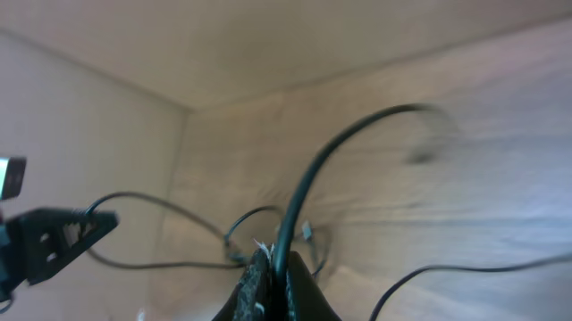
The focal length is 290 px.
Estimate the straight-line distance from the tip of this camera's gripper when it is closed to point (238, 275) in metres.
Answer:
0.631

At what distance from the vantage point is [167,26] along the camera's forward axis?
1.828 feet

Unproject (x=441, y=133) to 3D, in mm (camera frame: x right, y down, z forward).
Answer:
(241, -39, 441)

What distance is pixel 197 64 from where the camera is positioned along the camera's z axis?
27.19 inches

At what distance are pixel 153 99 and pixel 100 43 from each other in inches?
12.98

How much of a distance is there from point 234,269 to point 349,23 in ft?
1.881

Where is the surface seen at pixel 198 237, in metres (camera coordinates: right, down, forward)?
(-0.240, 0.224, 0.821)

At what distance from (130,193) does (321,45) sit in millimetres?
770

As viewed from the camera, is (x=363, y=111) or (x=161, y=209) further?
(x=161, y=209)

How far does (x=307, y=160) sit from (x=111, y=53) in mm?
560

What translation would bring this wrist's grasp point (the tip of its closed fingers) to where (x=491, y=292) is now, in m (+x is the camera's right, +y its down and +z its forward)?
(0.256, 0.129, 0.258)

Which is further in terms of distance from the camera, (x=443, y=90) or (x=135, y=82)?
(x=135, y=82)

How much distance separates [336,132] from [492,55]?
27.3cm

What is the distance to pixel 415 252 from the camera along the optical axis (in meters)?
0.423

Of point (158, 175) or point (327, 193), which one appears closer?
point (327, 193)

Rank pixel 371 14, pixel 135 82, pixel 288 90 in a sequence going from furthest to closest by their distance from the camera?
1. pixel 135 82
2. pixel 288 90
3. pixel 371 14

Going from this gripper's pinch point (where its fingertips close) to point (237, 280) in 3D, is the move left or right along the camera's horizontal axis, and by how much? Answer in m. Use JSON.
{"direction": "left", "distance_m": 0.107}

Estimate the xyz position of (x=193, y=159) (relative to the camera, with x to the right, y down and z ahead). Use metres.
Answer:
(-0.297, 0.000, 0.958)

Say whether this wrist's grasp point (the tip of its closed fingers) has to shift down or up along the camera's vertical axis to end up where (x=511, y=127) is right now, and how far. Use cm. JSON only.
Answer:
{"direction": "up", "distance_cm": 7.6}

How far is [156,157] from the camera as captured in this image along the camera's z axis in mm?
1003

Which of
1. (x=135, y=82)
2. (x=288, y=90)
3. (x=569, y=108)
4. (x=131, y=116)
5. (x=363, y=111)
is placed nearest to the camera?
(x=569, y=108)

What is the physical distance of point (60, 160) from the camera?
803 mm

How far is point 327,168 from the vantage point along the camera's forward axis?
0.572 metres

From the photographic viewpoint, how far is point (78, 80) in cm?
83.8

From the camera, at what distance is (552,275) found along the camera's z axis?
12.63 inches

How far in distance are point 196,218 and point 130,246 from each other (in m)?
0.273

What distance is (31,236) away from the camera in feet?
0.892
